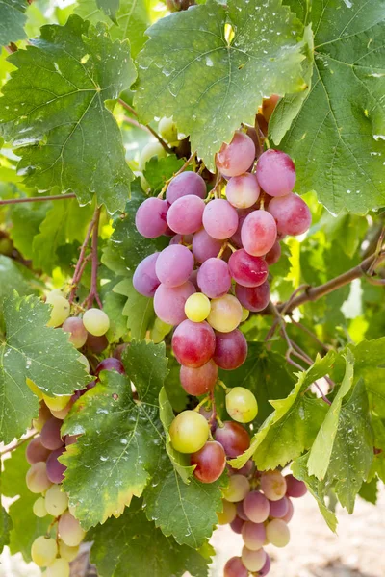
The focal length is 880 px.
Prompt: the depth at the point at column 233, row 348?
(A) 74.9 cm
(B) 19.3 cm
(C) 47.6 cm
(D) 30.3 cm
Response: (C)

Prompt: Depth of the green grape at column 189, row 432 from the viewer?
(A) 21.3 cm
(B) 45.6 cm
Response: (B)

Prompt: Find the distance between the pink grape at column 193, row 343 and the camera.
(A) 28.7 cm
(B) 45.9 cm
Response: (B)

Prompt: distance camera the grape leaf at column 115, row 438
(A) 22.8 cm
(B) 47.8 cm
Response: (B)

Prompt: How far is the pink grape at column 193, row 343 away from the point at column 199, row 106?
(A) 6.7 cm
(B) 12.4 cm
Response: (B)

